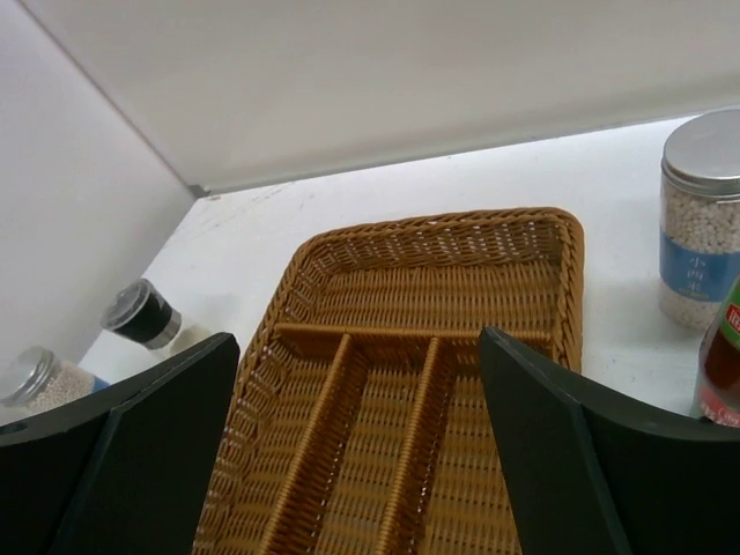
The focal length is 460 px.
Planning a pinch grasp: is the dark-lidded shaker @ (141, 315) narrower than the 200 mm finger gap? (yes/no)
yes
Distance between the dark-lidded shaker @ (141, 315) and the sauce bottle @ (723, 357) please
Just about 456 mm.
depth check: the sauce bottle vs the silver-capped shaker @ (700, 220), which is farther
The more distant is the silver-capped shaker.
